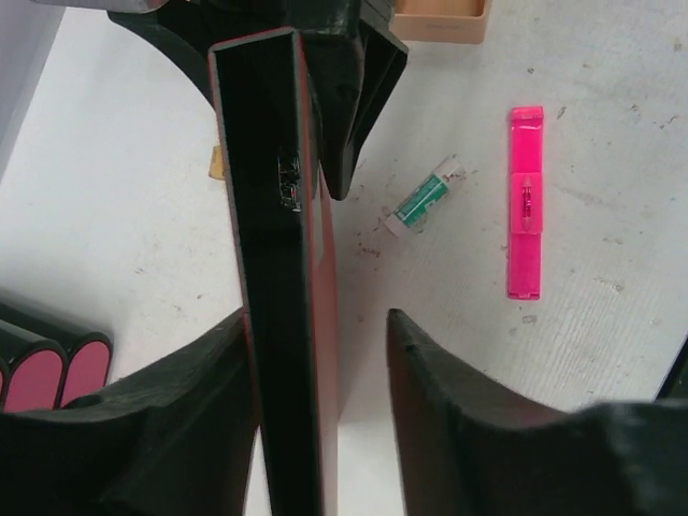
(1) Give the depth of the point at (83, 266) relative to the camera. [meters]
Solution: 0.512 m.
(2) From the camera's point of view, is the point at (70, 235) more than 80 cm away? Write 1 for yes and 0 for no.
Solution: 0
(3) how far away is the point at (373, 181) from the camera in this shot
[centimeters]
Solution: 43.0 cm from the camera.
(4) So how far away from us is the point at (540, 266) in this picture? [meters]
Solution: I'd estimate 0.384 m.
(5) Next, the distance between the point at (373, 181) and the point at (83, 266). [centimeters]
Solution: Straight line: 33.7 cm.
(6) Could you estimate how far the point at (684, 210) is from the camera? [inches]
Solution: The depth is 14.3 in.
